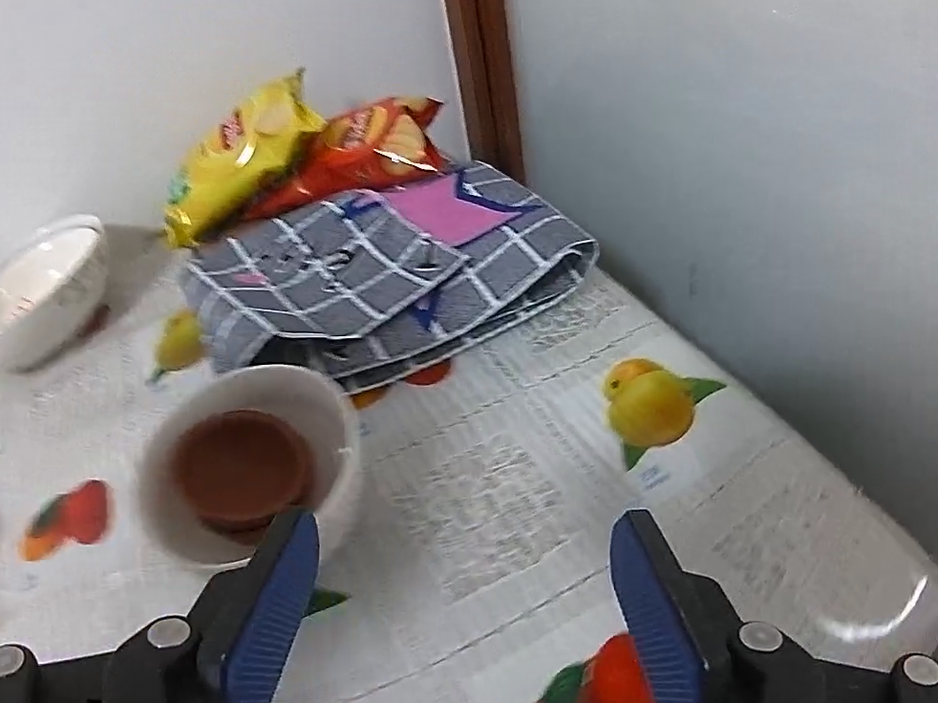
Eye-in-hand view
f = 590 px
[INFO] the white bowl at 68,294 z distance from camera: 411mm
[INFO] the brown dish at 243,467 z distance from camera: 278mm
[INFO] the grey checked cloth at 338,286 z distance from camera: 402mm
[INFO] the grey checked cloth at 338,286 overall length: 250mm
